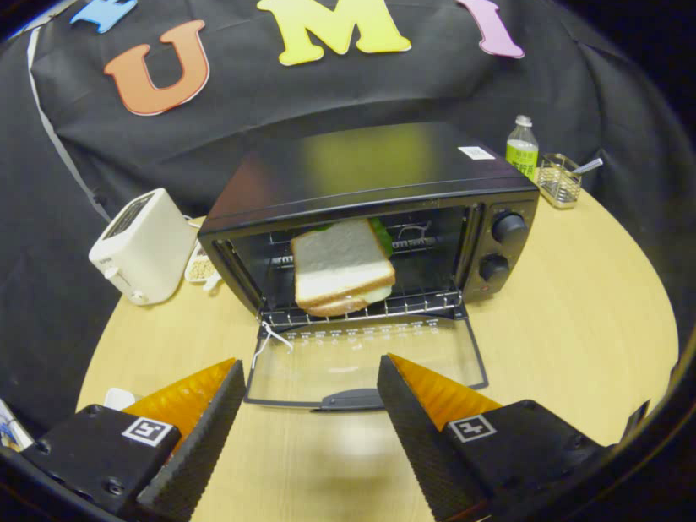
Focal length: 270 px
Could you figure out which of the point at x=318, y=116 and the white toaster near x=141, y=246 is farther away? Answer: The point at x=318, y=116
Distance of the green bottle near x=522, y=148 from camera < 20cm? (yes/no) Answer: No
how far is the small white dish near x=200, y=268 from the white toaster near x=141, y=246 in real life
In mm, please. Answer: 128mm
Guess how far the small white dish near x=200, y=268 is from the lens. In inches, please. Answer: 18.0in
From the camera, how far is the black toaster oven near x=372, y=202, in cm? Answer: 21.2cm
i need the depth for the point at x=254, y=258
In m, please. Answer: 0.309m
